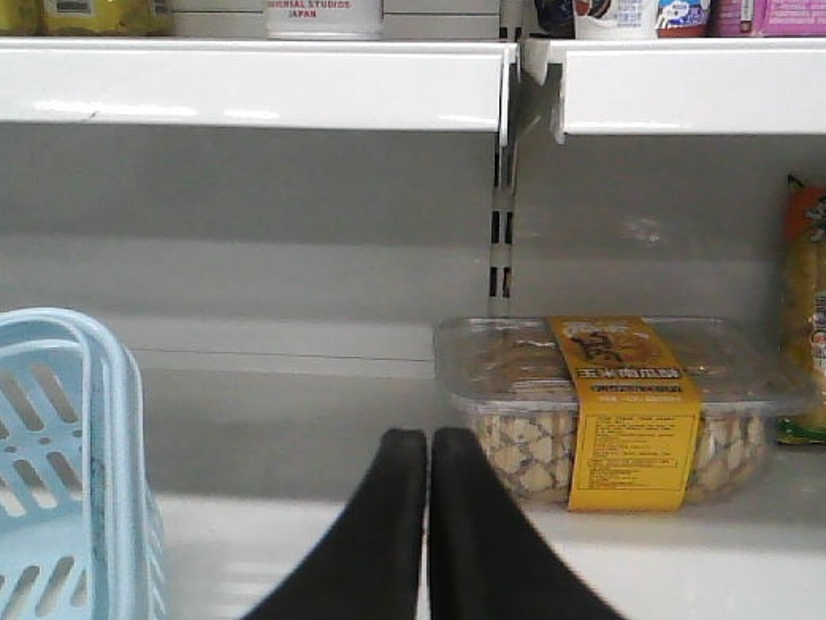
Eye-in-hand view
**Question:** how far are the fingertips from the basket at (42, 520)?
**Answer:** 440mm

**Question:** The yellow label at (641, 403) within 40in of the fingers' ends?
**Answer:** yes

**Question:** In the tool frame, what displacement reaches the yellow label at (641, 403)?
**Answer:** right: 128mm, down: 162mm, forward: 312mm

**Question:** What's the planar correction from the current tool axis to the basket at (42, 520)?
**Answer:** left: 231mm, down: 230mm

